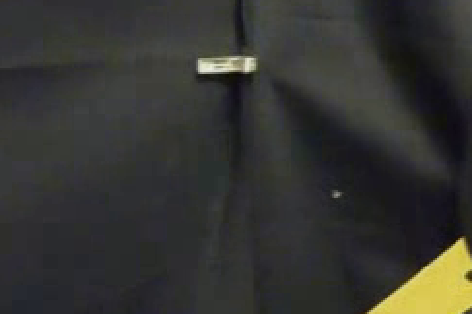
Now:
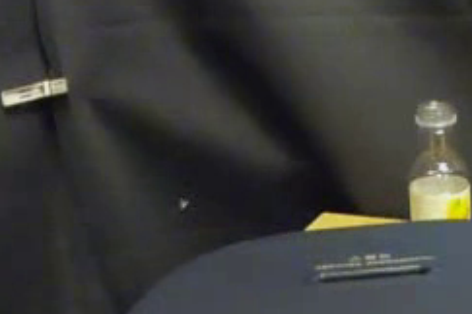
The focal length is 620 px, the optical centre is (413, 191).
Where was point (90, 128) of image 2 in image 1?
[268, 109]
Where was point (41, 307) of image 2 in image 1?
[180, 265]
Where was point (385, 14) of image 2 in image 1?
out of view
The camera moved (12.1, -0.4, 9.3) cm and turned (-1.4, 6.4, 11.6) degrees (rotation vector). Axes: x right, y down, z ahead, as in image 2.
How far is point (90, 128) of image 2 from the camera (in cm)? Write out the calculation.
In image 1: (268, 109)
Lens distortion: too large to triangulate
Depth by eye: about 86.3 cm
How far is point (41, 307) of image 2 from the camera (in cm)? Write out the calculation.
In image 1: (180, 265)
Lens distortion: too large to triangulate
Depth by eye: about 81.1 cm
